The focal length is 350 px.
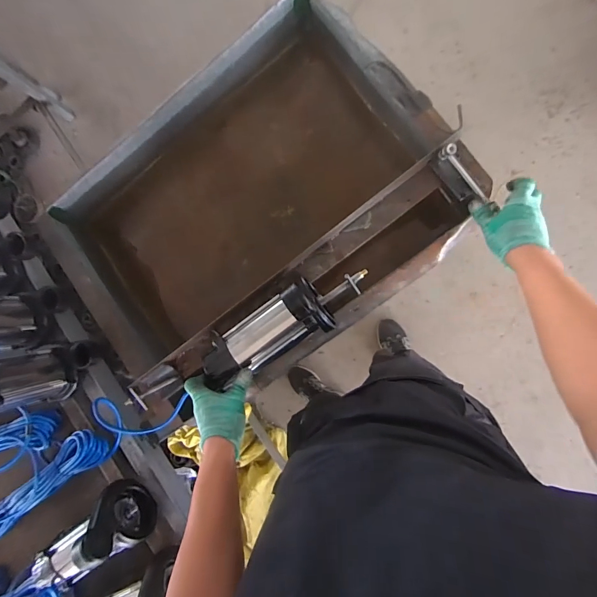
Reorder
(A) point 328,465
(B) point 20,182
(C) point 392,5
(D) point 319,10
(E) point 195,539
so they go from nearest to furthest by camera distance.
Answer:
(A) point 328,465 → (E) point 195,539 → (D) point 319,10 → (C) point 392,5 → (B) point 20,182

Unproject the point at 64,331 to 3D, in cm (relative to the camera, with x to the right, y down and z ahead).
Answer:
(-49.5, 7.2, 73.7)

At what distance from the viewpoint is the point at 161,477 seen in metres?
0.721

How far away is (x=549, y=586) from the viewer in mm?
178

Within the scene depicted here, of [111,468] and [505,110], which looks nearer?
[111,468]

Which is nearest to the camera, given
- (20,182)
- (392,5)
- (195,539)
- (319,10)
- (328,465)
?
(328,465)

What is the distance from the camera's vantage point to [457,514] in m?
0.236

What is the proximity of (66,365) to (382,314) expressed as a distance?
1.056 m

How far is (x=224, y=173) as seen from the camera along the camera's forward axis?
92.3cm

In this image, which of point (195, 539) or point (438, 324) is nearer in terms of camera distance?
point (195, 539)

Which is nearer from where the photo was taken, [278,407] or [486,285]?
[486,285]

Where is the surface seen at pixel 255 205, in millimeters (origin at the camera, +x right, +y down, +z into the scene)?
(-106, -224, 861)

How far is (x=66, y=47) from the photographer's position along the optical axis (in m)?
1.599

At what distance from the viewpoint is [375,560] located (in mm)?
234

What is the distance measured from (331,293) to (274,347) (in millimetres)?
131

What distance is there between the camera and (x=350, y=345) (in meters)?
1.434

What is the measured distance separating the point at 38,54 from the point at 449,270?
6.431 ft

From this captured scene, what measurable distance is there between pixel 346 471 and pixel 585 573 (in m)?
0.202

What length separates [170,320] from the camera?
33.38 inches

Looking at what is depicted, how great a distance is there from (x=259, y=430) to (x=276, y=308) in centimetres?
87.6

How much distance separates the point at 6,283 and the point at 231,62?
0.633 metres

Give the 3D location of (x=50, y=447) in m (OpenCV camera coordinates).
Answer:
(-0.513, 0.310, 0.710)

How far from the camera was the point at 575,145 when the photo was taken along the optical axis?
129.1 cm
